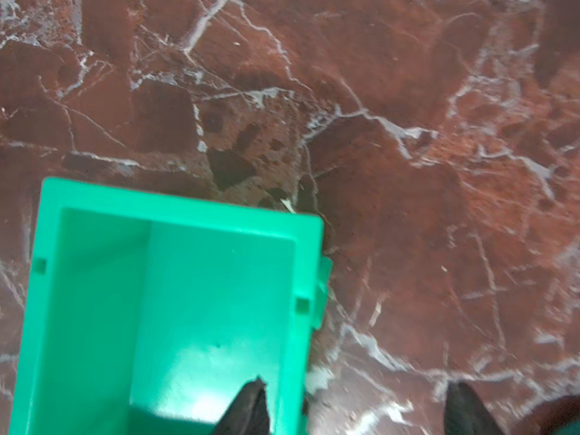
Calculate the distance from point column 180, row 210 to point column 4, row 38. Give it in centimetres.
~18.8 centimeters
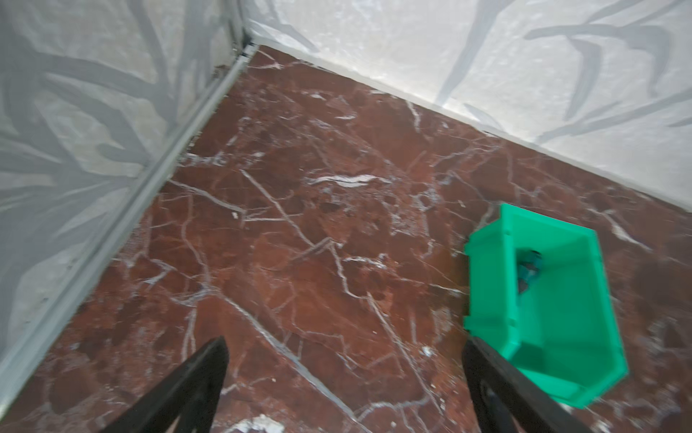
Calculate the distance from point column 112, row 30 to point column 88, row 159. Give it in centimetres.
~13.9 centimeters
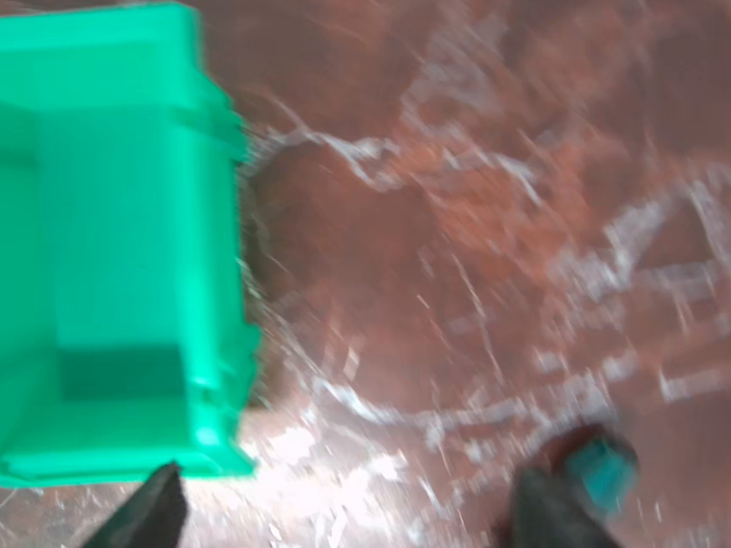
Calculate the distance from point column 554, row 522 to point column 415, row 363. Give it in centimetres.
~15.1 centimeters
